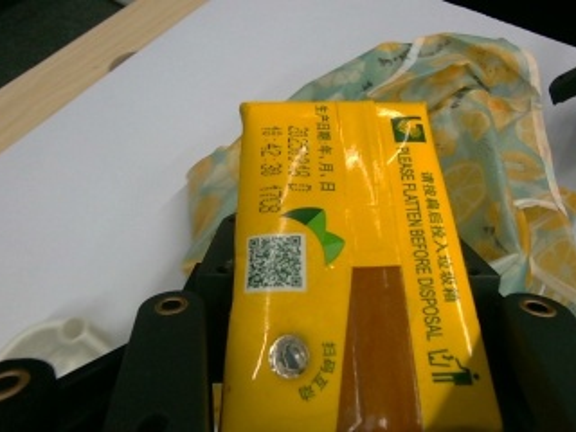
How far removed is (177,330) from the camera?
0.066 metres

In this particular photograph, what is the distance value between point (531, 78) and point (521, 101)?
1.8cm

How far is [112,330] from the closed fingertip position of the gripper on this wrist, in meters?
0.208

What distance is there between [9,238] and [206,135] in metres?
0.171

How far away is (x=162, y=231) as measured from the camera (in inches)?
11.75

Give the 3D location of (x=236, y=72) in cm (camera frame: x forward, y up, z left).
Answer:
(38.7, 14.2, 5.1)

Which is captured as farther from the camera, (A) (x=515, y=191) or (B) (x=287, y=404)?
(A) (x=515, y=191)

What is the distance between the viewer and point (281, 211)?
0.250 ft

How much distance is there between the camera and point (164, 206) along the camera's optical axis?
12.20 inches

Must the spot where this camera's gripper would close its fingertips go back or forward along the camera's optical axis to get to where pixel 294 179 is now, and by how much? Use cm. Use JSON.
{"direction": "back", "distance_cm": 3.4}

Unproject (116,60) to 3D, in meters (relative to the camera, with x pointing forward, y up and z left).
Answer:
(0.425, 0.169, 0.186)

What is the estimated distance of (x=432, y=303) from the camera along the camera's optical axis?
7.0 centimetres

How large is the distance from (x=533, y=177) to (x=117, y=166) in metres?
0.315

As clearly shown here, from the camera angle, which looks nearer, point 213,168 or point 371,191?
point 371,191

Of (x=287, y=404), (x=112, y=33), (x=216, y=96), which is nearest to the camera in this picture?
(x=287, y=404)

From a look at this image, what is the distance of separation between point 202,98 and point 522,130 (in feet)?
0.901

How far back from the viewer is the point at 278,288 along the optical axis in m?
0.070

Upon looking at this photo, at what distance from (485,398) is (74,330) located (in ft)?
0.751

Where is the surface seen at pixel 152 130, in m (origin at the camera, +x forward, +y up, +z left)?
(0.350, 0.076, 0.121)

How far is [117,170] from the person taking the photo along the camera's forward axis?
1.077 feet

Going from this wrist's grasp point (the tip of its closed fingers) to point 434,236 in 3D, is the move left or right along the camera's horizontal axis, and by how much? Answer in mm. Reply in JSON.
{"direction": "right", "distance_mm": 17}

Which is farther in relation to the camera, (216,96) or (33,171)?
(216,96)

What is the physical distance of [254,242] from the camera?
7.4 centimetres

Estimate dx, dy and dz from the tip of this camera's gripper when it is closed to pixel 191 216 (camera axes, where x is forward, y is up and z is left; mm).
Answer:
(146, 7, 75)

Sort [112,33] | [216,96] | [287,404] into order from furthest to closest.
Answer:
[112,33], [216,96], [287,404]

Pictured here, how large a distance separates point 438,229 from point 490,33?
441 mm

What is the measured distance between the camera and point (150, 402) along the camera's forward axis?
51 mm
